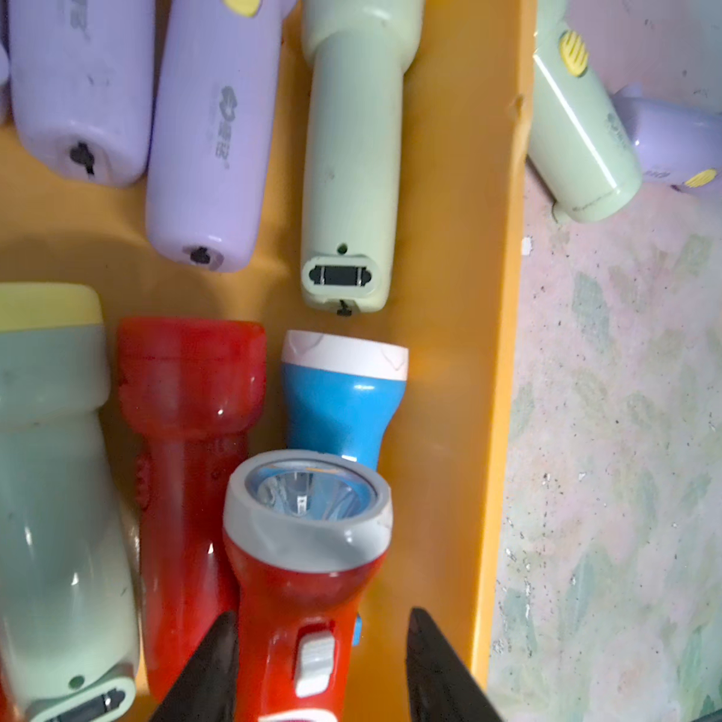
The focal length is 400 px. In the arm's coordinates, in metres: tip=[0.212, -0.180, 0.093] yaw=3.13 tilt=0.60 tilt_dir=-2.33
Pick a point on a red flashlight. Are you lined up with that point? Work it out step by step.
Red flashlight: pixel (307, 563)
Where the gripper would land if it went straight down: (318, 610)
Offset right in the image ≈ -0.003 m
Offset up in the image ≈ 0.012 m
Image right, in the arm's axes = (cos(yaw), sin(yaw)) = (cos(3.13), sin(3.13)) = (-1.000, 0.012)
Image up, in the arm's axes = (-sin(yaw), cos(yaw)) = (-0.012, -1.000)
Move = offset right × image right + offset up × image up = -0.003 × (-1.000, 0.012) + 0.012 × (-0.012, -1.000) = (0.003, -0.012) m
New position = tip + move = (0.212, -0.180) + (0.003, -0.012) = (0.215, -0.192) m
Length of the move = √(0.003² + (-0.012)²) = 0.012 m
Lined up (within 0.02 m)? 0.012 < 0.02, so yes
